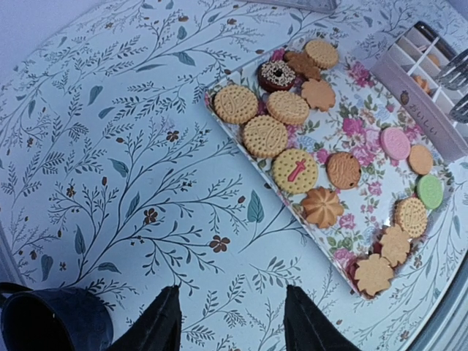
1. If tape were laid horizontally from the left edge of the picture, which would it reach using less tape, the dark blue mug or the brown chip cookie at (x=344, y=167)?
the dark blue mug
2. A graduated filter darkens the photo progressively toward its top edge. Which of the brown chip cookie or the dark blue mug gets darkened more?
the brown chip cookie
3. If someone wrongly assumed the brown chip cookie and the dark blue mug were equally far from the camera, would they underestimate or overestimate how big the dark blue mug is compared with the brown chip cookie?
overestimate
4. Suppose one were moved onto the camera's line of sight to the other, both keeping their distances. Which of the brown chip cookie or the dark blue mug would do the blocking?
the dark blue mug
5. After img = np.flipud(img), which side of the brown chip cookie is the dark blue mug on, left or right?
left
